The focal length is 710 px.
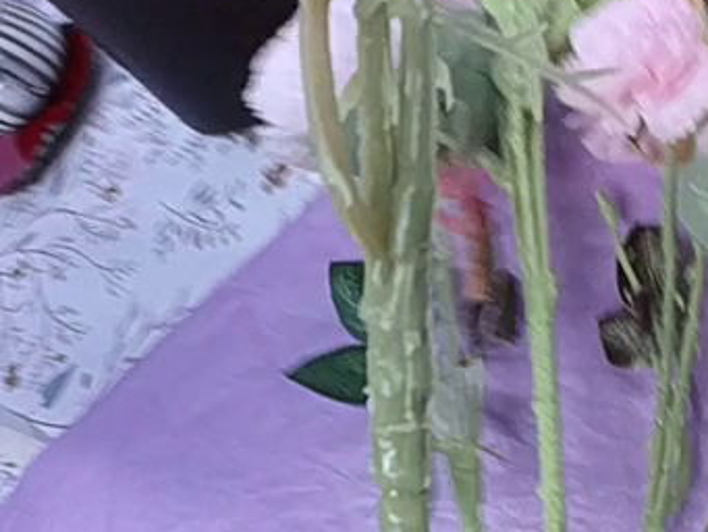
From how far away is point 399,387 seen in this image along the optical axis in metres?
0.075

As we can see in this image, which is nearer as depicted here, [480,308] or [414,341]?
[414,341]

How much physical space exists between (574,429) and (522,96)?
0.112m

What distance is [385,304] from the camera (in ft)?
0.245

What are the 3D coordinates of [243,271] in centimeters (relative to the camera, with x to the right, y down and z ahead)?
(-5.1, 0.2, 32.4)

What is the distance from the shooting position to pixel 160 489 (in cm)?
29.6

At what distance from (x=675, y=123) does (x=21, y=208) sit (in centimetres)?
42.1

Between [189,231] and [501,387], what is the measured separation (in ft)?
0.618

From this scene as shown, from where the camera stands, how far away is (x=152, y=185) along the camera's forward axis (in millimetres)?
388

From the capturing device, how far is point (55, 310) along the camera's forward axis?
0.392 metres

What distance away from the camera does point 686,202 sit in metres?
0.199

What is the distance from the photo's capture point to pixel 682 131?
205 mm

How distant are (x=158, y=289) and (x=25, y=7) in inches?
10.47

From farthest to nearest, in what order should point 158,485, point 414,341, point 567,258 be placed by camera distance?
point 158,485 > point 567,258 > point 414,341

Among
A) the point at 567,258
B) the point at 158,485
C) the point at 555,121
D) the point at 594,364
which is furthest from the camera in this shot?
the point at 158,485

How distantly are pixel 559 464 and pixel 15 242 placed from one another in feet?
1.276

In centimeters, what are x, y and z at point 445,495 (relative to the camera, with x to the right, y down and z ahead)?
(3.1, 7.7, 22.9)

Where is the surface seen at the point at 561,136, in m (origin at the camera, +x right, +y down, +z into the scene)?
(0.081, -0.052, 0.268)

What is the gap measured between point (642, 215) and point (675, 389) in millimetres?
71

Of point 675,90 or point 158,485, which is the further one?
point 158,485

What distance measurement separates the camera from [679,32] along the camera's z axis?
0.686 feet

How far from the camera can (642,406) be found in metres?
0.211
